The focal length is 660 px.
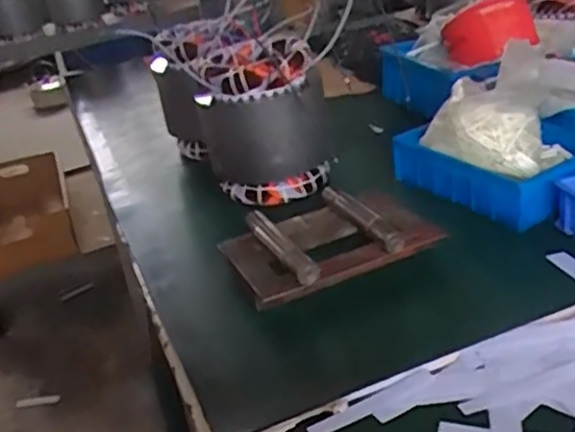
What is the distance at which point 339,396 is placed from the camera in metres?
0.519

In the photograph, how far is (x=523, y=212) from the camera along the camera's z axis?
0.698 metres

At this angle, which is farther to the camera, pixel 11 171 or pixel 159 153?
pixel 11 171

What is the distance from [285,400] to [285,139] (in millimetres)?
396

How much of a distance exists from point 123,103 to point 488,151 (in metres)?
0.842

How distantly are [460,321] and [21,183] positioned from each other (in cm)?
194.3

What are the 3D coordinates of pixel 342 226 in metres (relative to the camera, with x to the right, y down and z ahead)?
(0.061, 0.012, 0.734)

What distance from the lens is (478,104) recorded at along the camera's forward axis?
0.747 m

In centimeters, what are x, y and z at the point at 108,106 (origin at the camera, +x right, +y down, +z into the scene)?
(-37.1, -22.6, 138.4)

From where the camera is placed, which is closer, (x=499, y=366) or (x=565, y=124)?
(x=499, y=366)

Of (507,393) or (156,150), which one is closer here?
(507,393)

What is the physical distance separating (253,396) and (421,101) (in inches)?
25.57

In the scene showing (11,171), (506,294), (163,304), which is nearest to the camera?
(506,294)

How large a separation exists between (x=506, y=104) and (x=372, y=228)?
0.772ft

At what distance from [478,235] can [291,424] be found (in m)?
0.296

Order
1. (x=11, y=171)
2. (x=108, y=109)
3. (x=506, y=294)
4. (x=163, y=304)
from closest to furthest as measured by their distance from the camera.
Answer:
(x=506, y=294) → (x=163, y=304) → (x=108, y=109) → (x=11, y=171)

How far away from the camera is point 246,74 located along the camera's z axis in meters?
0.776

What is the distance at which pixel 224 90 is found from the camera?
0.798 metres

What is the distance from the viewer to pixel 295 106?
808 mm

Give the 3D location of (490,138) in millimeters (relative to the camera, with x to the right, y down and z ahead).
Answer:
(226, -87, 736)

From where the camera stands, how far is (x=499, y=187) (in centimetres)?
71.4

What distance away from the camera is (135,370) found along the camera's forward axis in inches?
61.82

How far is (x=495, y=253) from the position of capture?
0.659 meters
